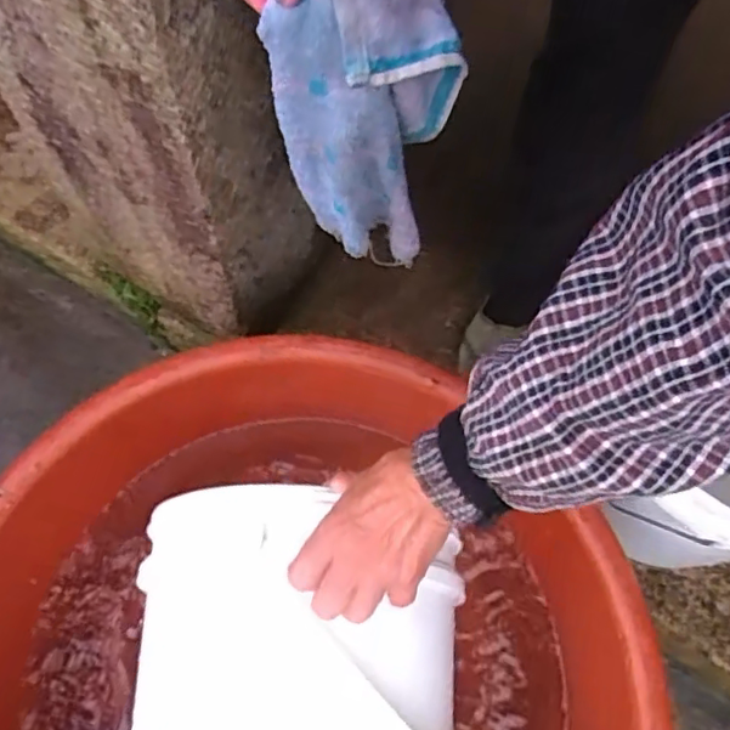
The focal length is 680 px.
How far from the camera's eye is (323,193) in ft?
1.75

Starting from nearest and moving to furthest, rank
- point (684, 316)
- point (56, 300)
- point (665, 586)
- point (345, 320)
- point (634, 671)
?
1. point (684, 316)
2. point (634, 671)
3. point (665, 586)
4. point (345, 320)
5. point (56, 300)

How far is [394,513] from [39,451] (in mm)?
323

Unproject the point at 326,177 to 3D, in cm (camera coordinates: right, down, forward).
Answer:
(-2.9, -14.2, 51.2)

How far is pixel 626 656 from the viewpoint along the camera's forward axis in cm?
52.2

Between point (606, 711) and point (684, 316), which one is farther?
point (606, 711)

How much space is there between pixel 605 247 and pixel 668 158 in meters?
0.06

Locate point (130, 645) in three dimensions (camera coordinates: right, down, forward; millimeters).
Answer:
(-209, 249, 615)

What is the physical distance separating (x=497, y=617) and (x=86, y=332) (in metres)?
0.67

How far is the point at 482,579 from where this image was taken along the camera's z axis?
0.65 metres

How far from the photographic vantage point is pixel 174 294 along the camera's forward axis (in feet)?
2.60

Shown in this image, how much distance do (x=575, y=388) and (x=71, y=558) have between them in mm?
530

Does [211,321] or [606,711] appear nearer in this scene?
[606,711]

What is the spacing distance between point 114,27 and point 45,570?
0.45m

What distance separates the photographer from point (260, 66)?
53.2cm

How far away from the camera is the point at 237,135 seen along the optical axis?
55.2 cm

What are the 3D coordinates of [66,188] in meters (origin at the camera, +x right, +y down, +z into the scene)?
(-0.317, -0.187, 0.710)

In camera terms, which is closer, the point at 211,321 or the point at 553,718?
the point at 553,718

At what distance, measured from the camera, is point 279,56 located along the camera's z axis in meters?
0.40

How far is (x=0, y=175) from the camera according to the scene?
3.103ft

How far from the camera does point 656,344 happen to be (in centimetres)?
26.2

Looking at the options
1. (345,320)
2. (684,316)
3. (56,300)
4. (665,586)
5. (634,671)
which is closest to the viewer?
(684,316)

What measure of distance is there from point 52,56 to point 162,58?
0.440ft
